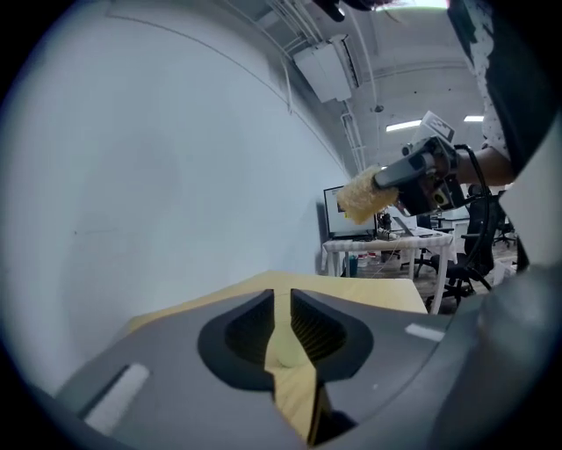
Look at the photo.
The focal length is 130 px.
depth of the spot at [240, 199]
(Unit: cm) 56.9 centimeters
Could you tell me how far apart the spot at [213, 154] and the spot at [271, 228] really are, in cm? 45.7 centimeters
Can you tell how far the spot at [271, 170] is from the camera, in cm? 76.4 centimeters
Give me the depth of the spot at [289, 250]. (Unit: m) 0.828 meters
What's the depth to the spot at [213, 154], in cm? 47.4 centimeters
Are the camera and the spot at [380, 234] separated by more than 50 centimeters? Yep
